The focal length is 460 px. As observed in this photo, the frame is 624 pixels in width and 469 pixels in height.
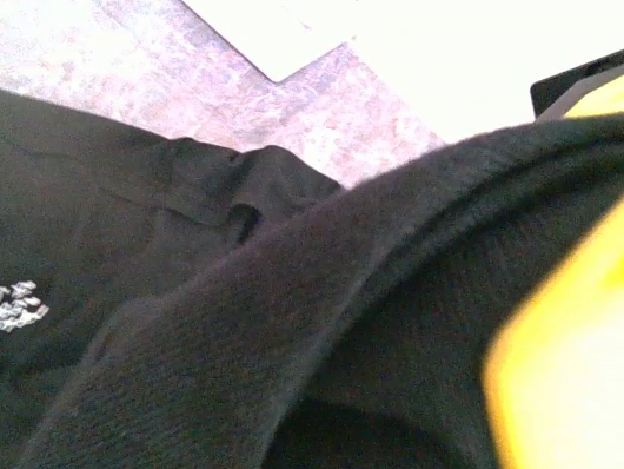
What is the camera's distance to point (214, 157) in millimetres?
361

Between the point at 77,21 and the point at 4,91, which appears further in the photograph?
the point at 77,21

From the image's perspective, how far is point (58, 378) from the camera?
0.22m

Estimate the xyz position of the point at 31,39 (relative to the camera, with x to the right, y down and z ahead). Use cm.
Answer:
(-23.3, -16.2, 36.9)

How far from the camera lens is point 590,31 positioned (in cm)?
53.6

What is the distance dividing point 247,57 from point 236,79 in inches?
1.47

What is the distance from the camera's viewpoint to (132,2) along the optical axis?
0.45m

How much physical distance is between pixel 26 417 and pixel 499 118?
24.43 inches

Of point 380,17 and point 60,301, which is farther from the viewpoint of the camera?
point 380,17

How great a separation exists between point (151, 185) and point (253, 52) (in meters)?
0.23

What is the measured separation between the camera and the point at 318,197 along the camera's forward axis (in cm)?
38.5

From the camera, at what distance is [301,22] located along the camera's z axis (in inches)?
22.50

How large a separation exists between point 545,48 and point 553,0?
5.1cm

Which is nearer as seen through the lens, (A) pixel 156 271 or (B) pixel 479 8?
(A) pixel 156 271

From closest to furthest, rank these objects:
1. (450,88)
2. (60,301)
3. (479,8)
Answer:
(60,301)
(479,8)
(450,88)

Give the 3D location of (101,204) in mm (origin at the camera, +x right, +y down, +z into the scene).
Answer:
(-131, -19, 280)

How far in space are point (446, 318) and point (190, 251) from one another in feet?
0.90

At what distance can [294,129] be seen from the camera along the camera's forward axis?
472 millimetres

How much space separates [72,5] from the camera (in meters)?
0.41

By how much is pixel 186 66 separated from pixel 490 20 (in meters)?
0.38

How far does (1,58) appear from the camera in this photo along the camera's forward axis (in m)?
0.35

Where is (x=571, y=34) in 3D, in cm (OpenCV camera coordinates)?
(29.4, -22.6, 54.6)

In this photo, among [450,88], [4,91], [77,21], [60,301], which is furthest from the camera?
[450,88]
